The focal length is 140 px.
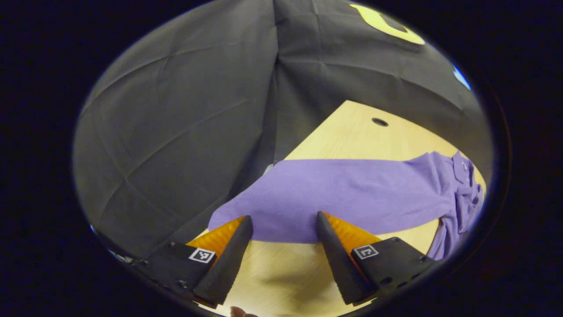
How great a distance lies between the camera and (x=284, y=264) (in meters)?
0.105

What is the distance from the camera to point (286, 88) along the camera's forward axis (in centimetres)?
70.3

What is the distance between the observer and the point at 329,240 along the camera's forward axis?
0.094 metres

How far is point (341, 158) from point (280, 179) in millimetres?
118

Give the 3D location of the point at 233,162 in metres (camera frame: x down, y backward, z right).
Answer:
(0.002, -0.661, -0.234)

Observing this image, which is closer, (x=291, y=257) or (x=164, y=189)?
(x=291, y=257)

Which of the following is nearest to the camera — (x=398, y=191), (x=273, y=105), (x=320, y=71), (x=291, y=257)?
(x=291, y=257)

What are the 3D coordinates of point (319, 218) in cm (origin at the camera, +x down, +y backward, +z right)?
(6.6, -13.0, 3.9)

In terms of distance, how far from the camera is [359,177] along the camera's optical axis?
0.177 meters

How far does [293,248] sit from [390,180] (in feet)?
0.563

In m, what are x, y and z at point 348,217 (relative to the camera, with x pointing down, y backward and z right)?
(0.072, -0.137, 0.077)

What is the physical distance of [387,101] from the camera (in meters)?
0.409

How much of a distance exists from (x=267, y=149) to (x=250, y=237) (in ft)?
2.481

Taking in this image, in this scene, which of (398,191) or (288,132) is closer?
(398,191)

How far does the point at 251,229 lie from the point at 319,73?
2.418 ft

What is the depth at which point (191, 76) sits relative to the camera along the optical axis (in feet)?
1.153

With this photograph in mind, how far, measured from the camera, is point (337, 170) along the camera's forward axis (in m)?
0.193

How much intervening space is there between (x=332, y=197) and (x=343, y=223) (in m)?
0.054

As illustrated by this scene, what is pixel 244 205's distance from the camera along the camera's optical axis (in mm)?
156

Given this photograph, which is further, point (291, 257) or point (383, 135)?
point (383, 135)

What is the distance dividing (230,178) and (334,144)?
0.565 meters

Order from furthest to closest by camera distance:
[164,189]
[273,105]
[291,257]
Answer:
[273,105] → [164,189] → [291,257]

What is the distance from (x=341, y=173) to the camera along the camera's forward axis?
188 millimetres
